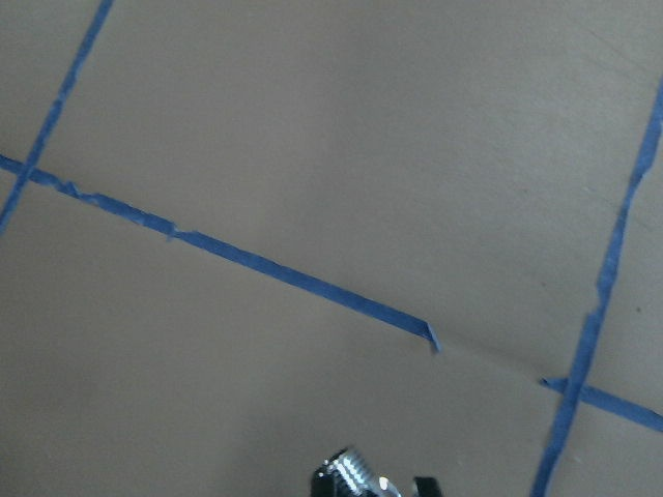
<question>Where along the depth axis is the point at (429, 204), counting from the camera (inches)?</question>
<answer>12.3 in</answer>
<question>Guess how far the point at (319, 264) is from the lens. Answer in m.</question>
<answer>0.315 m</answer>
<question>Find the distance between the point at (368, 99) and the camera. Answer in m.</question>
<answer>0.330 m</answer>
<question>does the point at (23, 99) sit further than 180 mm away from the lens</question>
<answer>yes</answer>
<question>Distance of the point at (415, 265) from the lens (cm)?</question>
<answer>30.7 cm</answer>
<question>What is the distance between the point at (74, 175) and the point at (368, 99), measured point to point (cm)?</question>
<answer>21.9 cm</answer>
